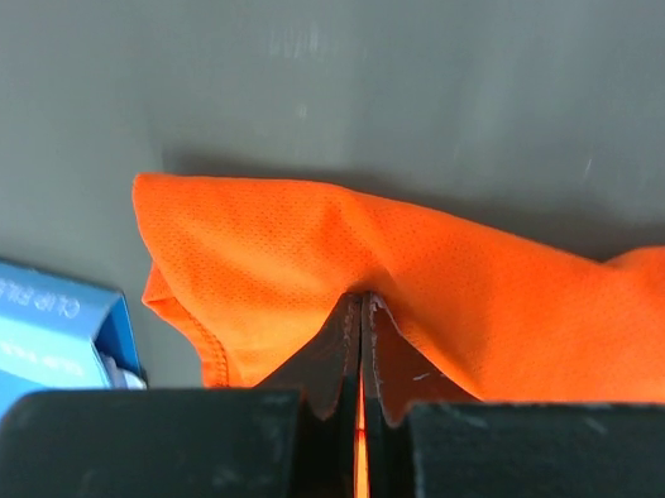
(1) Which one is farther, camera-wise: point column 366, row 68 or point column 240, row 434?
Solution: point column 366, row 68
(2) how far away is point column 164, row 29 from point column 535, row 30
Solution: 9.3 centimetres
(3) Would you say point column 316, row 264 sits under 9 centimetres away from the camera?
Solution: no
